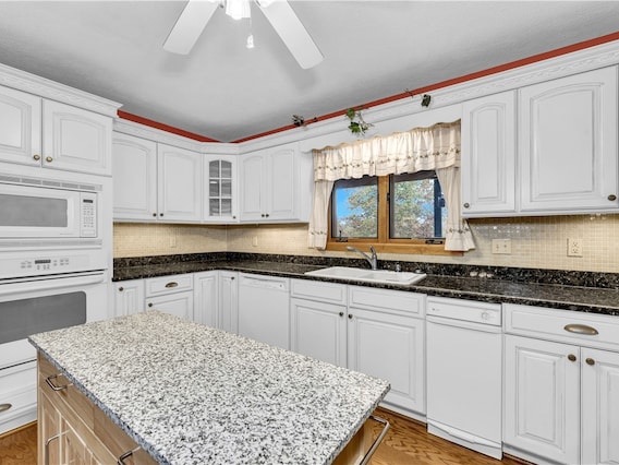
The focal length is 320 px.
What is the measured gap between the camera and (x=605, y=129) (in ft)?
5.79

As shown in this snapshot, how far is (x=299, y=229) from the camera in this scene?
11.1 feet

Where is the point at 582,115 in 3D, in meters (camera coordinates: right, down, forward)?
(1.48, -0.64, 1.82)

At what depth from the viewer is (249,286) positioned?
2.99 meters

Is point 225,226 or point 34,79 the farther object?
point 225,226

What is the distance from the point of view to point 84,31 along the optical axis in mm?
1739

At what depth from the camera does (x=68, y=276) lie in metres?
2.11

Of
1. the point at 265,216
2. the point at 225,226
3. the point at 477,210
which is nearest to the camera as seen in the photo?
the point at 477,210

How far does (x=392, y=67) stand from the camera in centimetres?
222

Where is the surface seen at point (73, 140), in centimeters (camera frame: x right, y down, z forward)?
(-163, -64, 215)

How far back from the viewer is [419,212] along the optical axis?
273cm

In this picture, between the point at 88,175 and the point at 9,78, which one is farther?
the point at 88,175

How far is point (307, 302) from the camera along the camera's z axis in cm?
256

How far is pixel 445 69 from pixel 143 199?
2651 millimetres

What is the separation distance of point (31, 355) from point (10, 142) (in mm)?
1326

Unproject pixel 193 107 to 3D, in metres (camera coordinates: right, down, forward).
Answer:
(-1.04, -1.11, 2.82)

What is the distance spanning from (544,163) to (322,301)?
1661mm

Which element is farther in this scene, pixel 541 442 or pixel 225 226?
pixel 225 226

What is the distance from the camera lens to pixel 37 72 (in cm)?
216

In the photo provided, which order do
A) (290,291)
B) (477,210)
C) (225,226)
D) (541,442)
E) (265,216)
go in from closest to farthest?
(541,442), (477,210), (290,291), (265,216), (225,226)

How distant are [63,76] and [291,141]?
1.81m

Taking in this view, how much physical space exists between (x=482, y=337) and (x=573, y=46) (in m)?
1.84

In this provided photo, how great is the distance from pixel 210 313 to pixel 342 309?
146 centimetres
